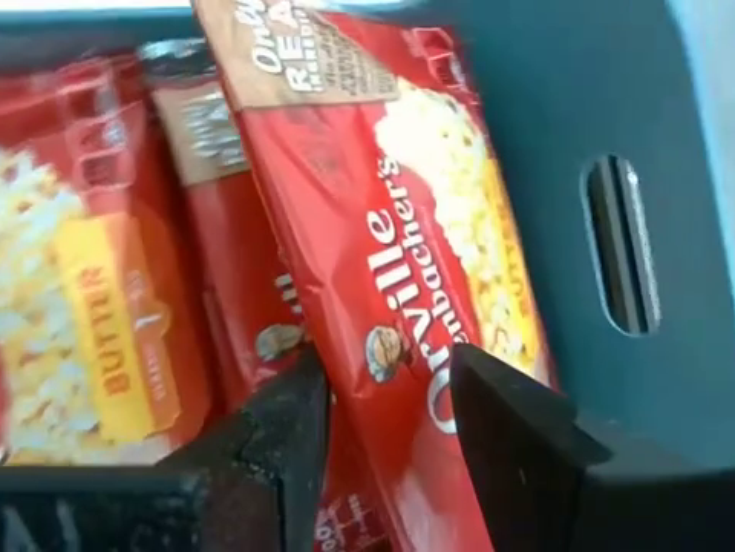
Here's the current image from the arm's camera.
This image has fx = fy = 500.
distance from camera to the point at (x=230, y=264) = 13.6 cm
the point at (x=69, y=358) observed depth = 12.3 cm
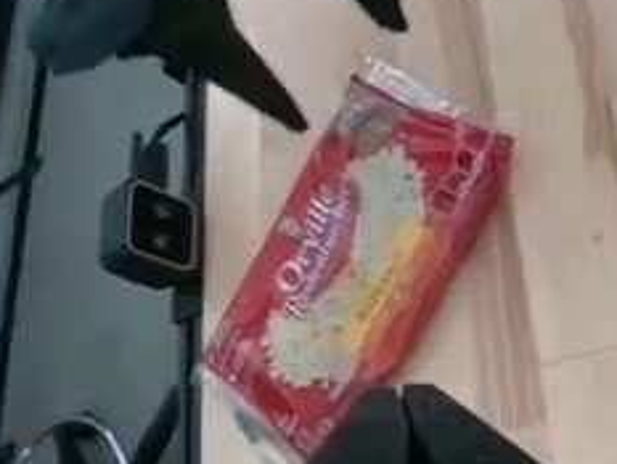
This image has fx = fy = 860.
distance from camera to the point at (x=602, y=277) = 31.3 cm
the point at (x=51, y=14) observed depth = 28.7 cm
